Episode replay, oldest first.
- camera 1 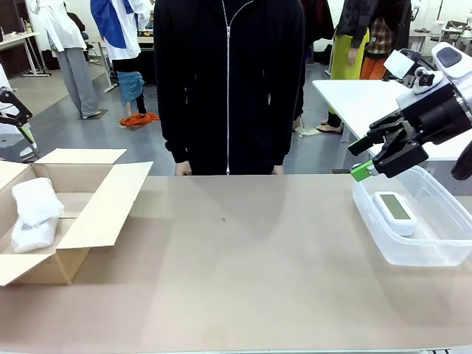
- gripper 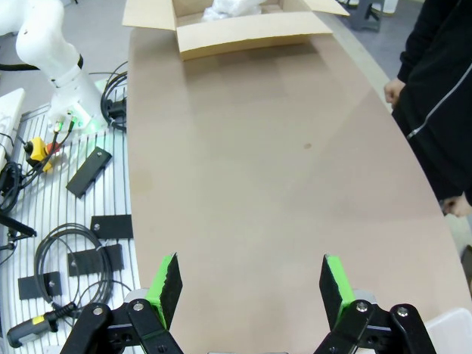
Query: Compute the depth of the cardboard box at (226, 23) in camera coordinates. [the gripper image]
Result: It's about 0.557m away.
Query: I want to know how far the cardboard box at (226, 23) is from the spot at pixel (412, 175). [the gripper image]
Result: About 0.521m.
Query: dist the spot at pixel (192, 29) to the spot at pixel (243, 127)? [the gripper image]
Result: They're about 0.255m apart.
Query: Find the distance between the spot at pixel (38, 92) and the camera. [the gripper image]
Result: It's roughly 1.736m from the lens.
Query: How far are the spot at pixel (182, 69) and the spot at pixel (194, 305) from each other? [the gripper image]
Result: I'd say 0.540m.
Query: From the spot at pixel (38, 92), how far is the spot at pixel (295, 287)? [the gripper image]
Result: They're about 2.307m apart.
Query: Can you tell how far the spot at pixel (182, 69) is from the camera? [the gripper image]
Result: About 0.648m from the camera.
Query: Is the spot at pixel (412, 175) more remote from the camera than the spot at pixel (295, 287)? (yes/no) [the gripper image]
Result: Yes
